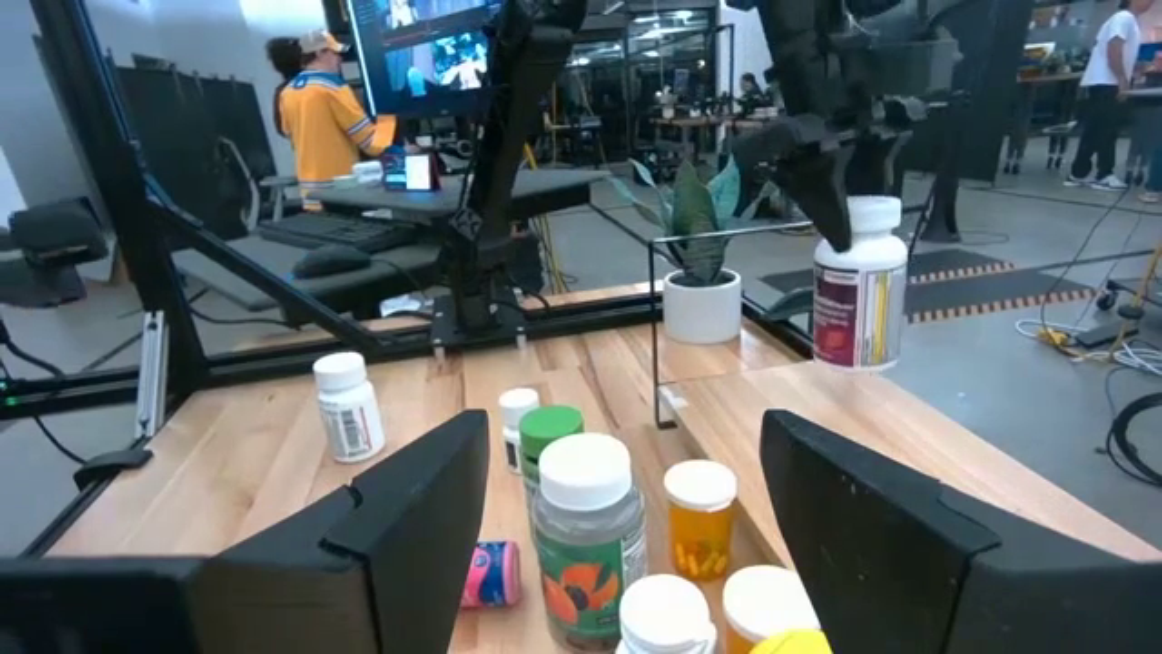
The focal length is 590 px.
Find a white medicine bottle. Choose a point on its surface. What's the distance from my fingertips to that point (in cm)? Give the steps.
Where the fingertips would meet: at (634, 431), depth ≈ 10.9 cm
White medicine bottle: at (349, 407), depth ≈ 52.6 cm
Ahead = object depth - fingertip depth = 52.6 - 10.9 = 41.7 cm
Right of the fingertips ≈ -21.4 cm
Down from the fingertips ≈ 5.0 cm
Straight-line distance = √(ahead² + right² + down²) = √(41.7² + (-21.4)² + 5.0²) = 47.1 cm
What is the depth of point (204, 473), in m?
0.548
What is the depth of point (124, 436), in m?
0.635
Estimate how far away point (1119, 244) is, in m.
3.399
